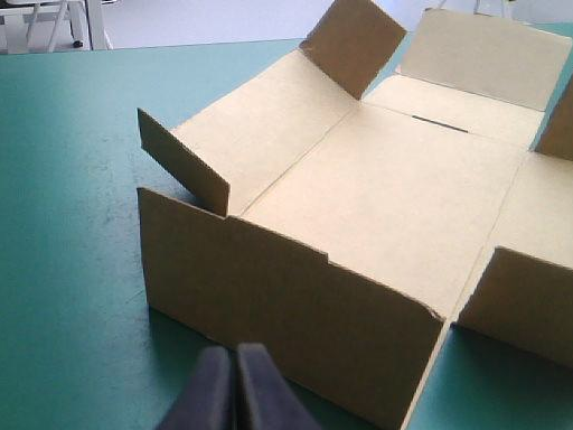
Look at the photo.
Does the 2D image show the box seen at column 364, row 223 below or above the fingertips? above
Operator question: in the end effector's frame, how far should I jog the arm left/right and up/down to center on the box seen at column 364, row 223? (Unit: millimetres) right: 110 and down: 71
